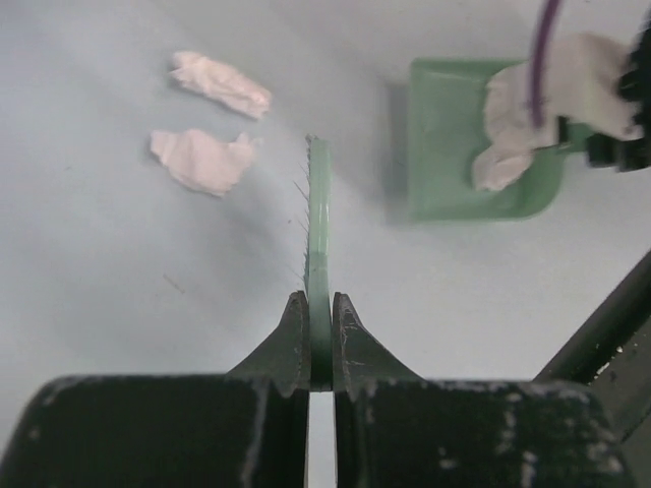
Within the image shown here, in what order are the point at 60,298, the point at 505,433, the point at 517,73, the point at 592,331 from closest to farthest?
the point at 505,433
the point at 517,73
the point at 60,298
the point at 592,331

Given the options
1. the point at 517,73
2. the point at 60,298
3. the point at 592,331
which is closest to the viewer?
the point at 517,73

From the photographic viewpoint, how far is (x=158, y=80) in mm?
368

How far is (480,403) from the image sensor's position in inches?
1.62

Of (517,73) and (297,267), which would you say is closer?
(517,73)

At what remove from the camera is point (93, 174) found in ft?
1.202

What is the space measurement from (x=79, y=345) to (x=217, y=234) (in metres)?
0.164

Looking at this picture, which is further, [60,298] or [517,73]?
[60,298]

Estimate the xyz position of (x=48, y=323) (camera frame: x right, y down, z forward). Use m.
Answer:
(-0.260, 0.071, 0.364)

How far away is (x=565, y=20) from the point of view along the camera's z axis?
382 mm

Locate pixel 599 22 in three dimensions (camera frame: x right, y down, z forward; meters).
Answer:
(0.263, -0.218, 0.383)

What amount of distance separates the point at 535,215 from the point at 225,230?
279mm

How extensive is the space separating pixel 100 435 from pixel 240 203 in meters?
0.341

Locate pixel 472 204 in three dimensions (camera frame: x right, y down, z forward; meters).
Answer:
(0.130, -0.038, 0.358)

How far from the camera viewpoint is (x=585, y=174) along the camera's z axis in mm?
382

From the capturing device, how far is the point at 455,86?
35.5cm

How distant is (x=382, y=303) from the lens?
37.5cm

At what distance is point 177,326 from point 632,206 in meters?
0.451

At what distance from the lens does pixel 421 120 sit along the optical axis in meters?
0.354

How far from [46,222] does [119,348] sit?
0.444ft

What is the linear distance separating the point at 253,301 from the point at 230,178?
0.116 m

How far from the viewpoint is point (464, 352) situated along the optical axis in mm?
378

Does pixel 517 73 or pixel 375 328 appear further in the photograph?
pixel 375 328
